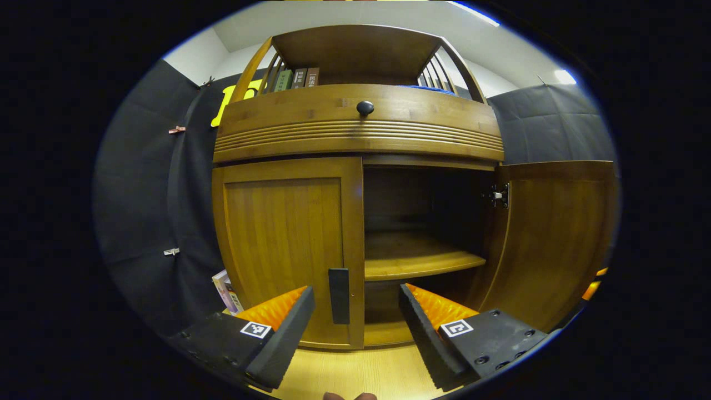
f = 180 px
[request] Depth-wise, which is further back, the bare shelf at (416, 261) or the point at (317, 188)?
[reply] bare shelf at (416, 261)
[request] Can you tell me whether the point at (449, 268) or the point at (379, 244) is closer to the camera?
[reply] point at (449, 268)
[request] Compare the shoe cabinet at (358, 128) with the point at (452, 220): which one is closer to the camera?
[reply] shoe cabinet at (358, 128)
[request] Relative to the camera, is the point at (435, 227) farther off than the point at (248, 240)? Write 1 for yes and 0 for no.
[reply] 1
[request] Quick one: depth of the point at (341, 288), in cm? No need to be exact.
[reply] 25
